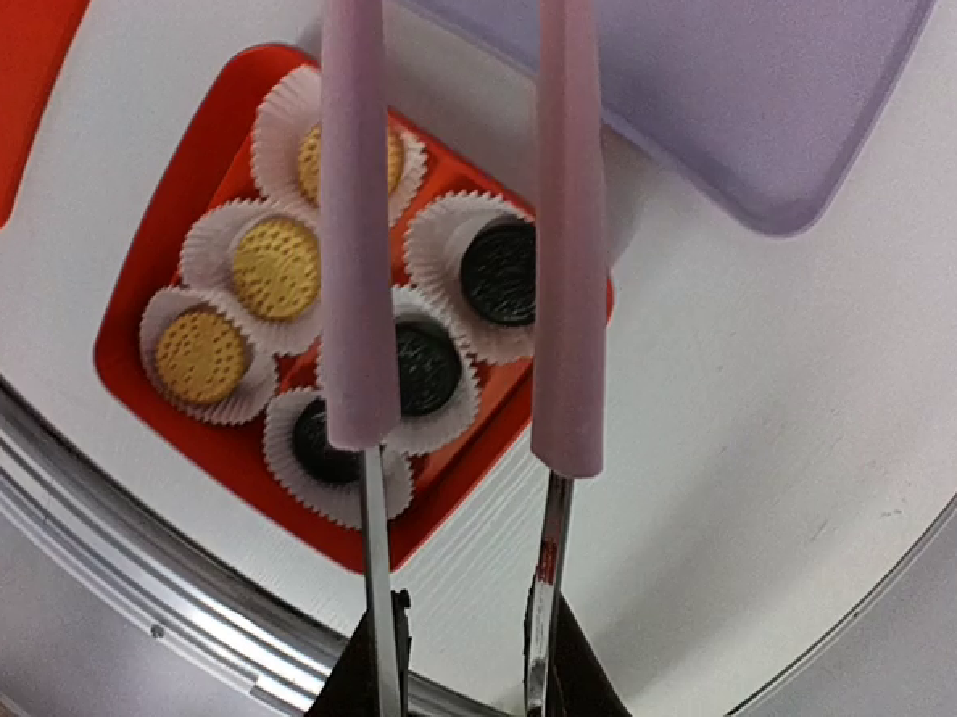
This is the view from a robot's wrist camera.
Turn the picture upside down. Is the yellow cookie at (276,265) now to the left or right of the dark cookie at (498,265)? right
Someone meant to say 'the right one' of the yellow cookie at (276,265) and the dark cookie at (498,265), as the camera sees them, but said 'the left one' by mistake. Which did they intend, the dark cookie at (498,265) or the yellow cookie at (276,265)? the dark cookie
